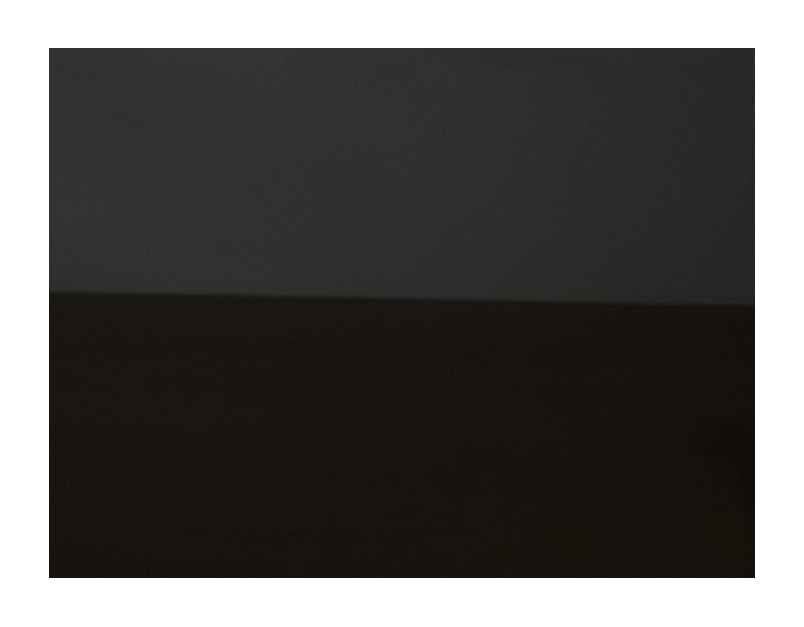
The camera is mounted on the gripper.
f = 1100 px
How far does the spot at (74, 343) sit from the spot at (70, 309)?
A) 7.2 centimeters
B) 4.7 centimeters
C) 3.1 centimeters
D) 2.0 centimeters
B
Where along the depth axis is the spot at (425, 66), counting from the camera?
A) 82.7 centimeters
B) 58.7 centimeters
B
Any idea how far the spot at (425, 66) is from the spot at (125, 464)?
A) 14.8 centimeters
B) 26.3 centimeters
B
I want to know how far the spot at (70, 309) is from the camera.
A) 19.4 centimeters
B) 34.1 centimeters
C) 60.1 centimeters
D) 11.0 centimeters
C
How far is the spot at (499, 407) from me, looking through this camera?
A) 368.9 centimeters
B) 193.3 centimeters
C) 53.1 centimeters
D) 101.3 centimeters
C
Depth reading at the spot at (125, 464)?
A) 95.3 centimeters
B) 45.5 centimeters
B
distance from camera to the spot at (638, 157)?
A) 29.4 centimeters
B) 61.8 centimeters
B
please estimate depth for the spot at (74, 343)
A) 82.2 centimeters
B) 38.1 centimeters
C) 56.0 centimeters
C
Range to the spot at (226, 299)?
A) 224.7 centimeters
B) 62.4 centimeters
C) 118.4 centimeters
B
